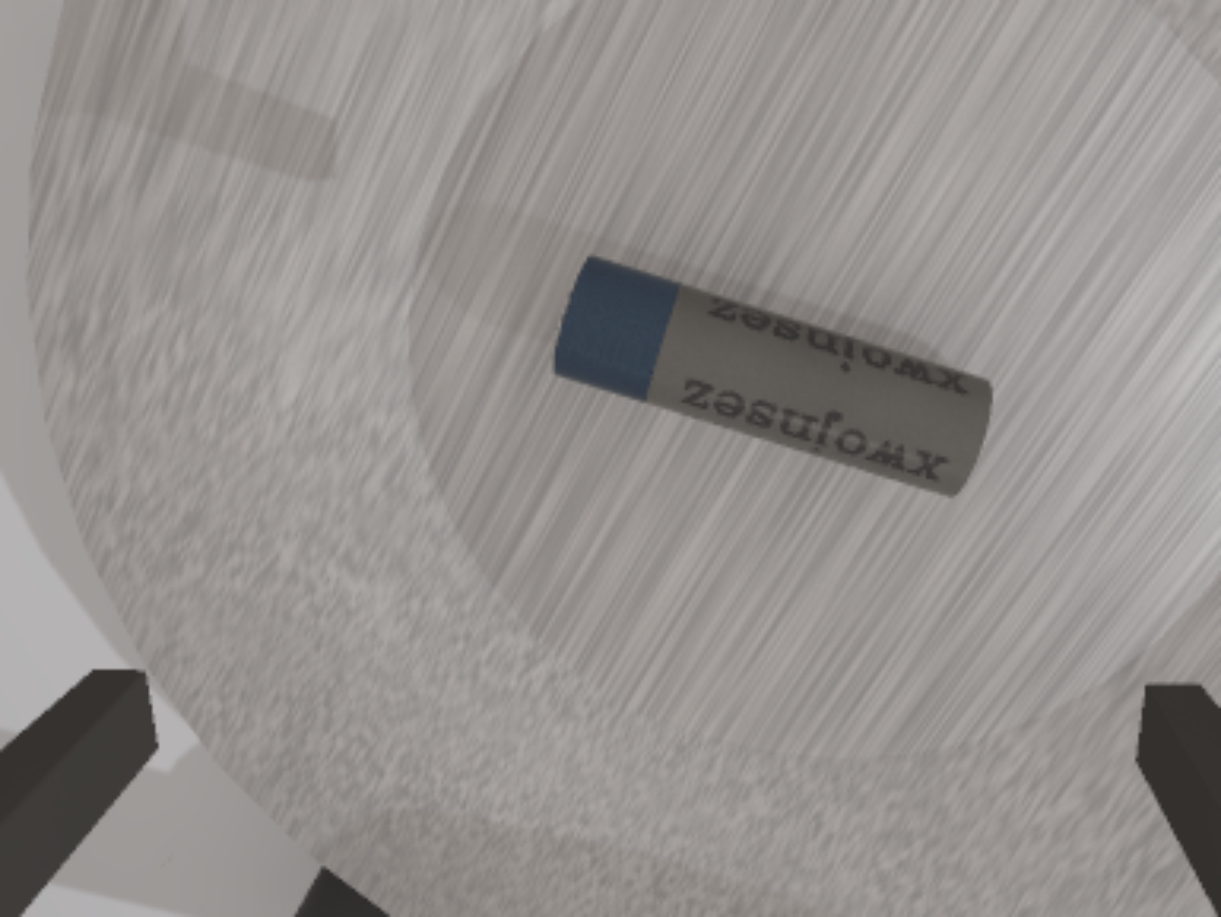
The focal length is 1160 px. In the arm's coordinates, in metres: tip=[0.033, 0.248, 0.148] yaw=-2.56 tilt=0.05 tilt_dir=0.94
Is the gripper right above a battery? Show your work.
Battery: at (772, 376)
Spot straight below the gripper: (716, 405)
Error right in the image ≈ 0.010 m
Error up in the image ≈ 0.013 m
Image right, in the arm's axes = (cos(yaw), sin(yaw)) = (cos(-2.56), sin(-2.56)) = (-0.836, -0.549)
Image up, in the arm's axes = (-sin(yaw), cos(yaw)) = (0.549, -0.836)
Move = error right × image right + error up × image up = 0.010 × (-0.836, -0.549) + 0.013 × (0.549, -0.836) = (-0.001, -0.016) m
Goal = tip + move = (0.033, 0.248) + (-0.001, -0.016) = (0.032, 0.232) m
Length of the move = √((-0.001)² + (-0.016)²) = 0.016 m
Lined up (within 0.02 m)? 0.016 < 0.02, so yes
